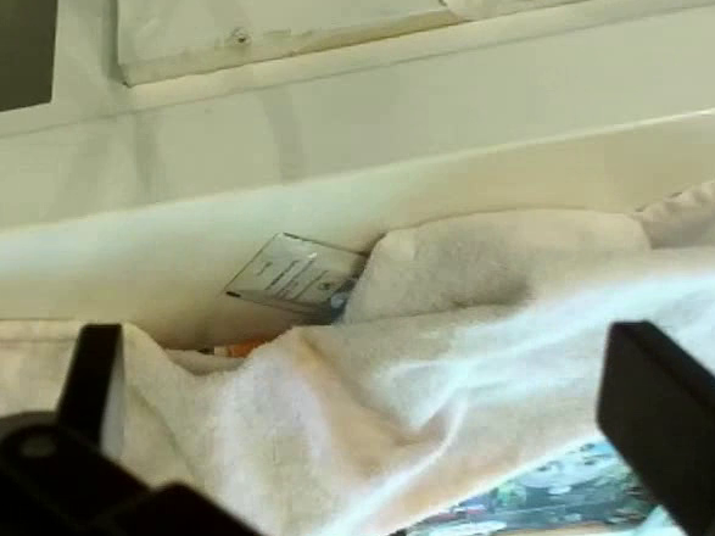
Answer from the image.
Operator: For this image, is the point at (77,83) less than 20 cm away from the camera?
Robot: No.
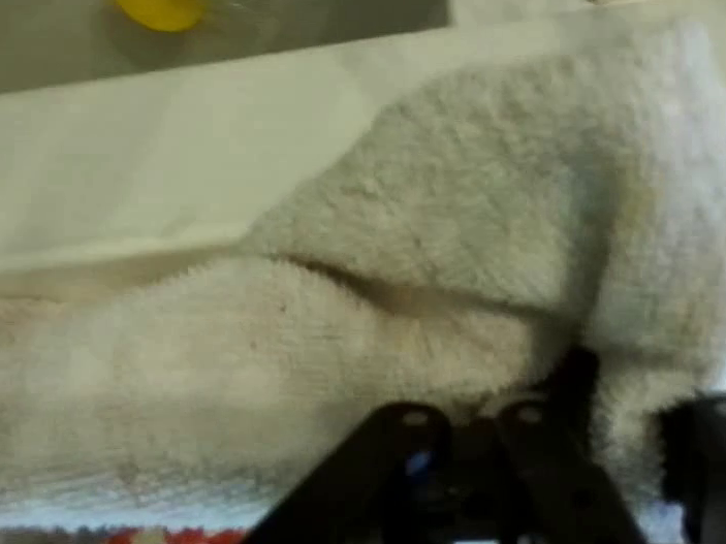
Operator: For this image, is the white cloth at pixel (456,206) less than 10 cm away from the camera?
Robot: No.
